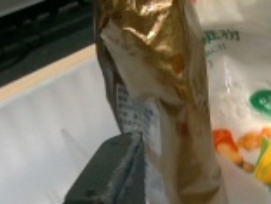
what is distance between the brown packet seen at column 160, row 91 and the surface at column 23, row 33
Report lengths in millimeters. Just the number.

1981

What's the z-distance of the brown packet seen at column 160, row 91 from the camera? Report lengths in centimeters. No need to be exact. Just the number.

14

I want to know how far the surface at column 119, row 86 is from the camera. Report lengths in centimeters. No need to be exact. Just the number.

16

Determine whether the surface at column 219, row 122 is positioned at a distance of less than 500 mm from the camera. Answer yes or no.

Yes

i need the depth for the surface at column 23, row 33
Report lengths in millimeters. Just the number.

2016

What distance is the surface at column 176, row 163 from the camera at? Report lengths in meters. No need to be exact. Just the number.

0.15

